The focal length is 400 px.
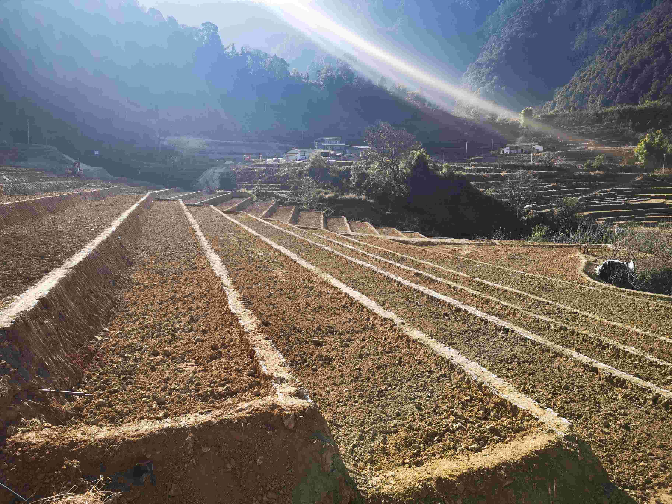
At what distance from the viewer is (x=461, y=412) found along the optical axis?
3.78 meters

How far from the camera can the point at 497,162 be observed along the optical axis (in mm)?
46219

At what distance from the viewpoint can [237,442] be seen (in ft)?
8.62

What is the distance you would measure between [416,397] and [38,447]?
3.06m

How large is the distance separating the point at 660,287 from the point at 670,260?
913mm

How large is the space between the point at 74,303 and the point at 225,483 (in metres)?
3.24

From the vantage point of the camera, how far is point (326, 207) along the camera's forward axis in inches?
1264

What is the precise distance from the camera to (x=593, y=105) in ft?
237

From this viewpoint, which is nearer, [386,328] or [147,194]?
[386,328]

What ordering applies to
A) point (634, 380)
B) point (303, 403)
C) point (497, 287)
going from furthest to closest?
point (497, 287), point (634, 380), point (303, 403)

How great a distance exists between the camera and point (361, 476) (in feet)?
9.38

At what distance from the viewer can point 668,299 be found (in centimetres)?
834

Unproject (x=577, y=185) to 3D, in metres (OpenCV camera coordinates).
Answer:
(20.36, -5.63, 33.56)

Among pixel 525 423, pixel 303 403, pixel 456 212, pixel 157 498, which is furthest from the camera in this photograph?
pixel 456 212

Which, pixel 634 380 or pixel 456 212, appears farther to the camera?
pixel 456 212

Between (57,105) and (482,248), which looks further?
(57,105)

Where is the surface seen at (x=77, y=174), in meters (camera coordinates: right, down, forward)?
(-20.34, -6.12, 31.22)

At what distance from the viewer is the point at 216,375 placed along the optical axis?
3695mm

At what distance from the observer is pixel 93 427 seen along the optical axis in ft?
8.92

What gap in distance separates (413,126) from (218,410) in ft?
264

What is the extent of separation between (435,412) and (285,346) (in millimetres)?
1873

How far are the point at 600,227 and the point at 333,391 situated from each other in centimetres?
2496

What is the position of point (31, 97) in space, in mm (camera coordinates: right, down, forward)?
(-48143, -24501, 62875)
